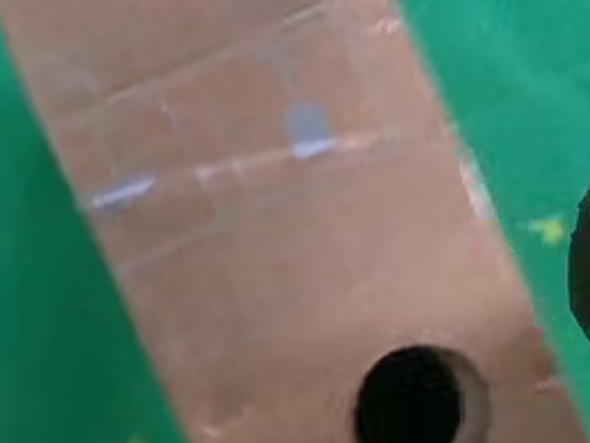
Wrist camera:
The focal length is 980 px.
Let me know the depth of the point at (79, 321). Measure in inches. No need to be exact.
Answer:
14 inches.
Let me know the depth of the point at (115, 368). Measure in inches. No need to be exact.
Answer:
15 inches.
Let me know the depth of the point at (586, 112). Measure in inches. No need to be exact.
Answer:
16 inches.
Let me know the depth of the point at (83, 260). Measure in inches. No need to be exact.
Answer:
14 inches.
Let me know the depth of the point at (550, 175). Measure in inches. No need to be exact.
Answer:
16 inches.
